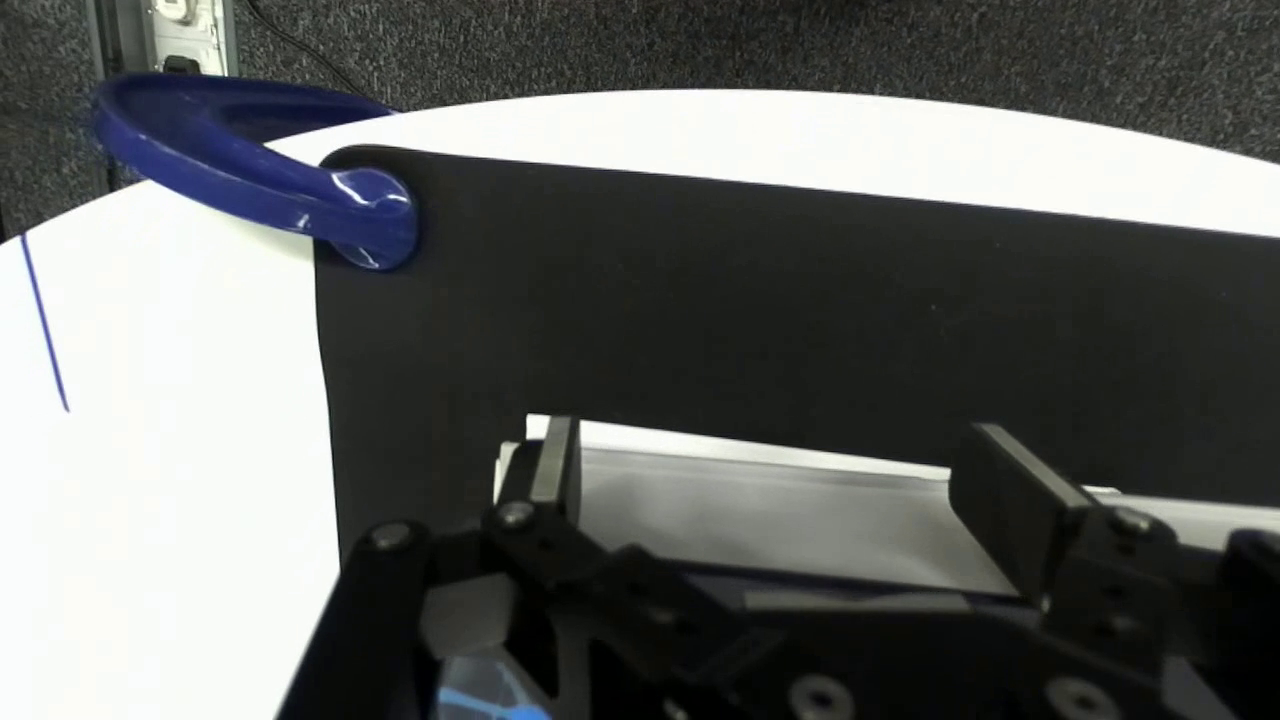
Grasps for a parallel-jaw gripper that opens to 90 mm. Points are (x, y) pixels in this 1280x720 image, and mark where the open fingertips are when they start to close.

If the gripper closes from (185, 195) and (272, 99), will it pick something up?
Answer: Yes

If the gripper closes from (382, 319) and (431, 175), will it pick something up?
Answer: No

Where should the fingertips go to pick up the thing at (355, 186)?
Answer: [[241, 239], [294, 93]]

